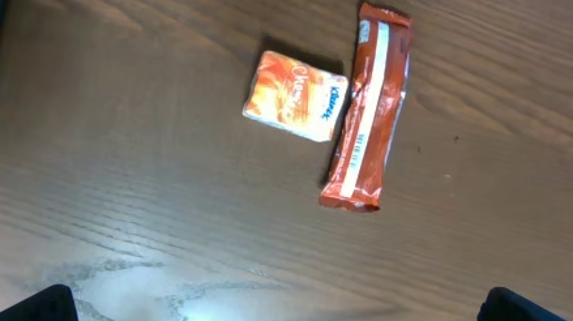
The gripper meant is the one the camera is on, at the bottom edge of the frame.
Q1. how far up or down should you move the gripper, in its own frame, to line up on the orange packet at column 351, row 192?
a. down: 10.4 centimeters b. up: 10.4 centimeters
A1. a. down: 10.4 centimeters

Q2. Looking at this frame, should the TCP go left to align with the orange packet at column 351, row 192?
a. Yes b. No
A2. b. No

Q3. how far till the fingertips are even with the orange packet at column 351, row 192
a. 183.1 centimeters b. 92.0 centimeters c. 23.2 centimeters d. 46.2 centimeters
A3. c. 23.2 centimeters

